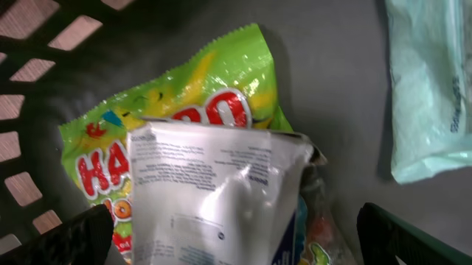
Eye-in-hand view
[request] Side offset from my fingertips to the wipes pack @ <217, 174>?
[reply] Left 0.7cm
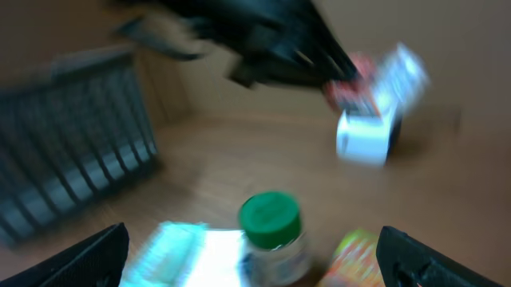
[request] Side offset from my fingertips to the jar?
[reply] Right 1.6cm
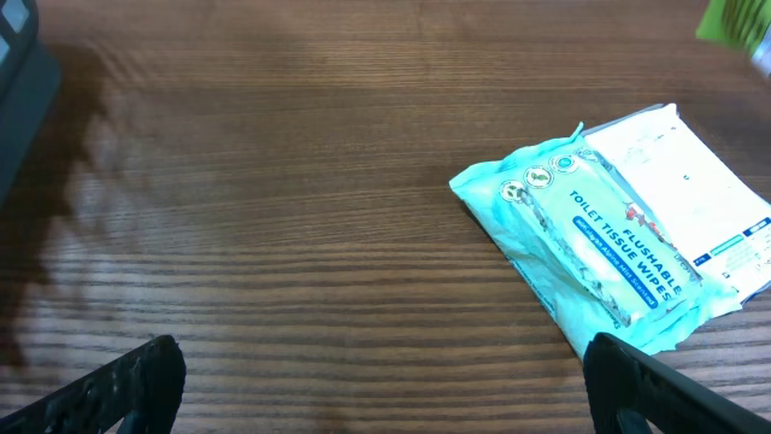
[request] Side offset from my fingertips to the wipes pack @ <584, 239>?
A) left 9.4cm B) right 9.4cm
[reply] B) right 9.4cm
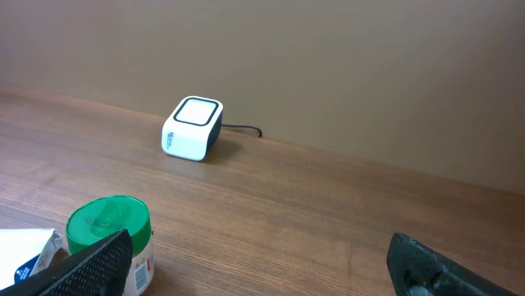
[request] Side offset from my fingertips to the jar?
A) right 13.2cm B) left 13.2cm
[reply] B) left 13.2cm
